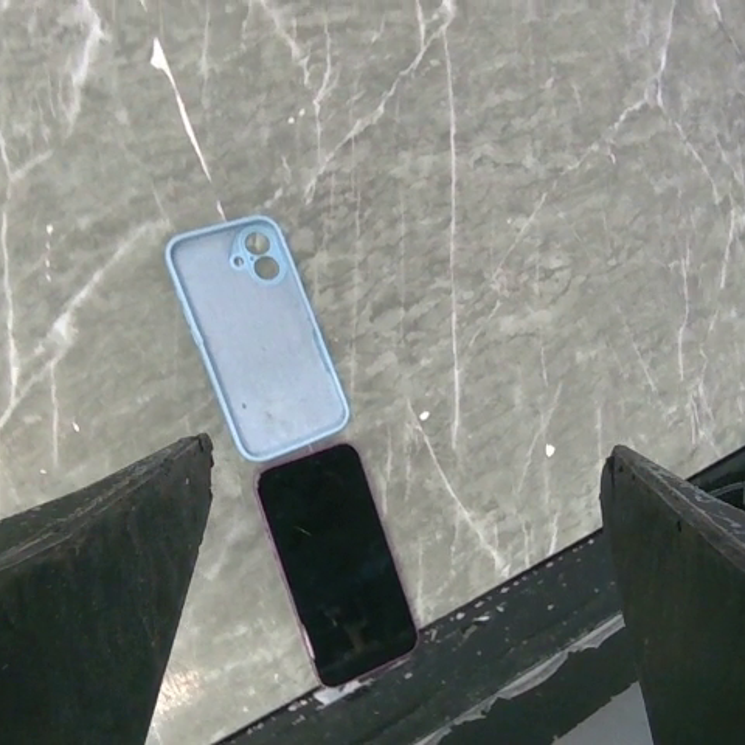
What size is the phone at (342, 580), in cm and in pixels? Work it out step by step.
Actual size: about 14.4 cm
Endpoints: (302, 458), (372, 670)
Size in the image = sqrt((372 - 302)^2 + (670 - 458)^2) = 223 px
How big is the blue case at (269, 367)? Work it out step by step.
Actual size: about 15.4 cm
Endpoints: (215, 226), (300, 448)
Size in the image = sqrt((300 - 215)^2 + (448 - 226)^2) = 238 px
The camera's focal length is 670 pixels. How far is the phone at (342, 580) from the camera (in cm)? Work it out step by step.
Distance from the camera = focal length * actual size / size in the image = 670 * 14.4 / 223 = 43.3 cm
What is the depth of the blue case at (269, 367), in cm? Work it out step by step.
Distance from the camera = focal length * actual size / size in the image = 670 * 15.4 / 238 = 43.4 cm
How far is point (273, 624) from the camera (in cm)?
41.7
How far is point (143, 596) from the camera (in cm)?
11.4
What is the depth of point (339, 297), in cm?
46.4
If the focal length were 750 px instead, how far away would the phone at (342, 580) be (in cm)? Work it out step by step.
Distance from the camera = focal length * actual size / size in the image = 750 * 14.4 / 223 = 48.4 cm
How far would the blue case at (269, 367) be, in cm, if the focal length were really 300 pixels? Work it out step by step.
Distance from the camera = focal length * actual size / size in the image = 300 * 15.4 / 238 = 19.4 cm
